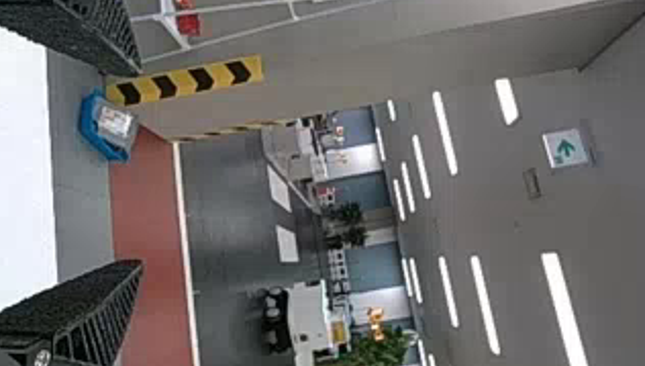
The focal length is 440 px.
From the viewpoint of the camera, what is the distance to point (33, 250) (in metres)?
0.399

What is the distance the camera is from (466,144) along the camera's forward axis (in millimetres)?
5553

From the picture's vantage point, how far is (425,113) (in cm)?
753.3

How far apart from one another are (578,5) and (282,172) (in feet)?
20.757

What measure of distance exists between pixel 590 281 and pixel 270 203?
4.231m

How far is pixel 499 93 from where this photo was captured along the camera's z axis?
413.6 cm

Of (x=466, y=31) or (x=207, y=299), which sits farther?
(x=207, y=299)

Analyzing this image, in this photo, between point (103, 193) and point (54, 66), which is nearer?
point (54, 66)

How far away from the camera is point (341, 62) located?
2.171m

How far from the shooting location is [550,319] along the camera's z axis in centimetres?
401.2

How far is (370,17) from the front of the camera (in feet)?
6.872

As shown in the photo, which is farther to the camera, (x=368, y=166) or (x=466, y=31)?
(x=368, y=166)

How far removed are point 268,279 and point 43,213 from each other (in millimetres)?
5165

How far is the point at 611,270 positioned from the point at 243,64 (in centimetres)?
264.1

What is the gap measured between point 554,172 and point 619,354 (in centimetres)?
129.4

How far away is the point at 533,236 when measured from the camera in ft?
13.230

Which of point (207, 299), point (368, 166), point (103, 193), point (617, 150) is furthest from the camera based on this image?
point (368, 166)

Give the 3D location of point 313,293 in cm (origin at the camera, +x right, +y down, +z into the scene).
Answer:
(-10.8, 122.9, 500.7)

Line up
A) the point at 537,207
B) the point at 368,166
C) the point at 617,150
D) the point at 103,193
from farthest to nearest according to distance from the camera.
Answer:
the point at 368,166, the point at 537,207, the point at 617,150, the point at 103,193

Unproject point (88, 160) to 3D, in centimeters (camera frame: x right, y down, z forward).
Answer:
(-103.3, -10.0, 191.5)

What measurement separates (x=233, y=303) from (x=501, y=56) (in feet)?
9.246

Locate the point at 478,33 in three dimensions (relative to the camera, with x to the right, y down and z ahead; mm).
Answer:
(750, -719, 2124)

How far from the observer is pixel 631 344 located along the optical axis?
284.1 centimetres
